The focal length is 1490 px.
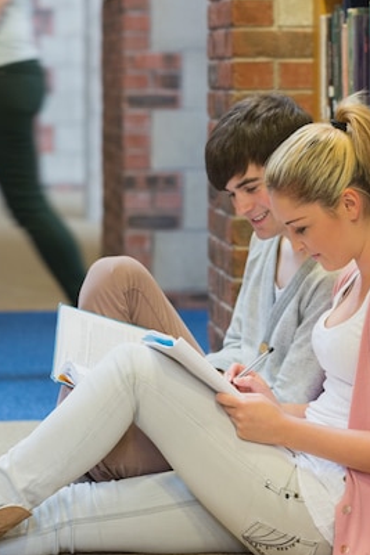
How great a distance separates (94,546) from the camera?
2.67 metres

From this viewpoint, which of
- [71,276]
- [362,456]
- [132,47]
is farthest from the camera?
[132,47]

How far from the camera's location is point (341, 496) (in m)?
2.43

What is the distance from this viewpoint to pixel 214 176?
8.93 ft

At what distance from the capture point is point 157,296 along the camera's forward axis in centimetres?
284

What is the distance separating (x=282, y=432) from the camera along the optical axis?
2406 mm

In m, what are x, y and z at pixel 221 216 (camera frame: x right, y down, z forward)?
(0.10, -0.16, 3.94)

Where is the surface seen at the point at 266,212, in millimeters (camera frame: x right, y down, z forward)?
(146, -116, 2660)

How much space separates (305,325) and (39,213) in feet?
5.97

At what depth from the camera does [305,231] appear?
2.35 metres

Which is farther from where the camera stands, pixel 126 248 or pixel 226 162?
pixel 126 248

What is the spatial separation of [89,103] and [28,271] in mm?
3120

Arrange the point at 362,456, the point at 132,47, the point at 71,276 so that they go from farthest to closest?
the point at 132,47, the point at 71,276, the point at 362,456

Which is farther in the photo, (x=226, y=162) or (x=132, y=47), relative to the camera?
(x=132, y=47)

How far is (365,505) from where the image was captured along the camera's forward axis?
2.39 metres

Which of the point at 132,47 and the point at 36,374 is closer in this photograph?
the point at 36,374

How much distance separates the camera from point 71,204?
10727 millimetres

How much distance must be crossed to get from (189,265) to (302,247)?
3.31 meters

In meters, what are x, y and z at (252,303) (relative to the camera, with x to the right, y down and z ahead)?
(0.13, 0.05, 2.87)

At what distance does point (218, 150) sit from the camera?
2.67 meters

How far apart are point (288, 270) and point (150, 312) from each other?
10.9 inches

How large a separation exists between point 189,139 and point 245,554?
122 inches

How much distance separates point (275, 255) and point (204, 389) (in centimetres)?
45
